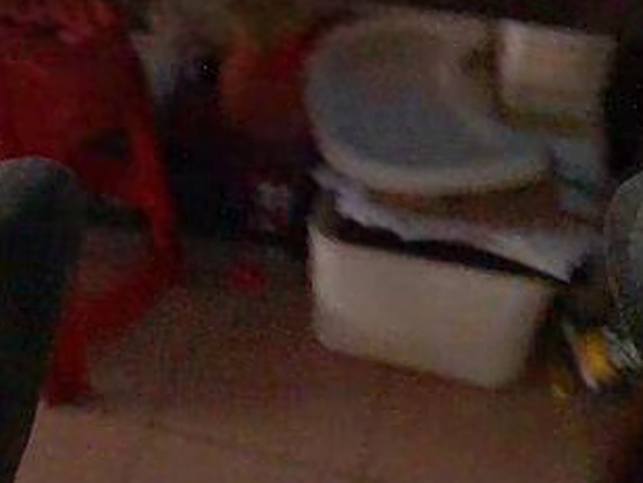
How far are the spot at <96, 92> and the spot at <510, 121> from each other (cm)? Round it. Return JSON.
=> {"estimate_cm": 56}
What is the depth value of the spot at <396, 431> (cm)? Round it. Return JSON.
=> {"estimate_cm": 108}
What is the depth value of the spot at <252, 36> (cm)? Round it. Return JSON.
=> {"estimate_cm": 125}
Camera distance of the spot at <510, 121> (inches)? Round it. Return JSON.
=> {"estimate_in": 46}
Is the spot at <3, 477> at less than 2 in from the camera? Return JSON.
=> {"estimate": false}
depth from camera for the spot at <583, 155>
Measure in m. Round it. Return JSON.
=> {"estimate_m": 1.13}
